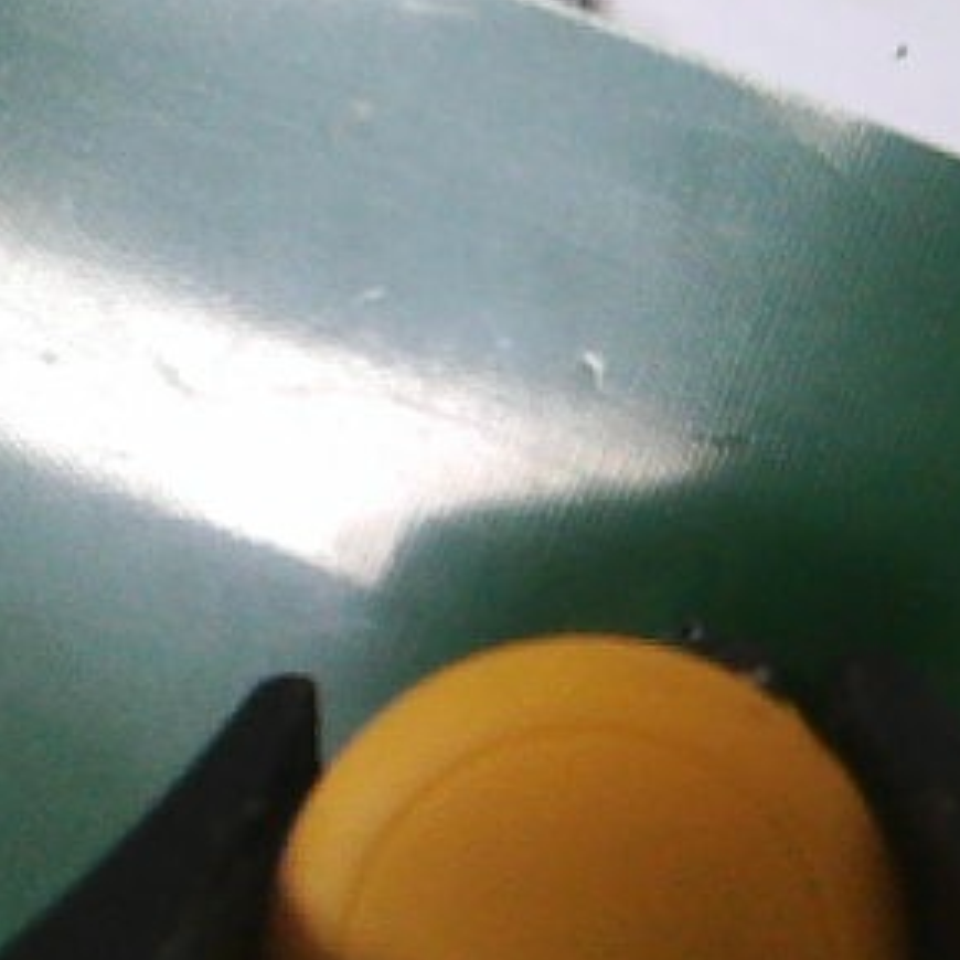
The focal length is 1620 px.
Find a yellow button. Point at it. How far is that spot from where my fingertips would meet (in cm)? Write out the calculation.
Where the fingertips would meet: at (596, 795), depth ≈ 11.7 cm
Yellow button: at (587, 938), depth ≈ 8.5 cm
Forward = object depth − fingertip depth = 8.5 − 11.7 = -3.2 cm
Right of the fingertips ≈ -0.1 cm
Down from the fingertips ≈ -0.1 cm
Straight-line distance = √(forward² + right² + down²) = √((-3.2)² + (-0.1)² + (-0.1)²) = 3.2 cm
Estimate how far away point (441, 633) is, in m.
0.171
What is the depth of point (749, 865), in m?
0.086
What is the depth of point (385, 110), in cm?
17.7
